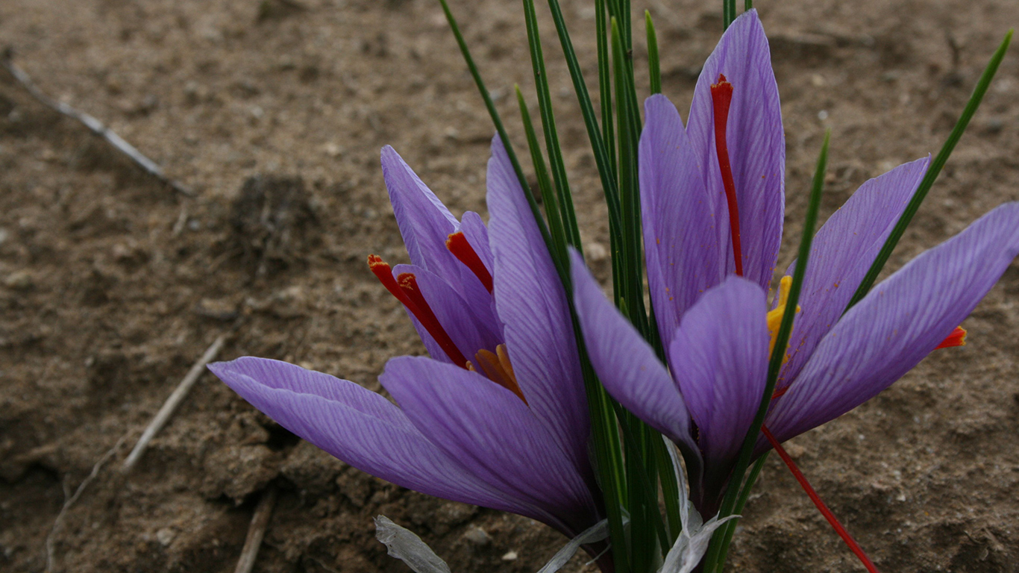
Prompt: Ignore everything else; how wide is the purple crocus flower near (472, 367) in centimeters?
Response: about 4.1 centimetres

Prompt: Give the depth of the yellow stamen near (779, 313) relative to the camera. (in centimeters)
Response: about 11.7 centimetres

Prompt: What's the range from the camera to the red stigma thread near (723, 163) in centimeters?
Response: about 11.9 centimetres

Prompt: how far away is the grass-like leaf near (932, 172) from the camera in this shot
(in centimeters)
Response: about 11.0 centimetres

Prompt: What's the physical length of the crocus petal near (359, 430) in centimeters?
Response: about 4.0 centimetres

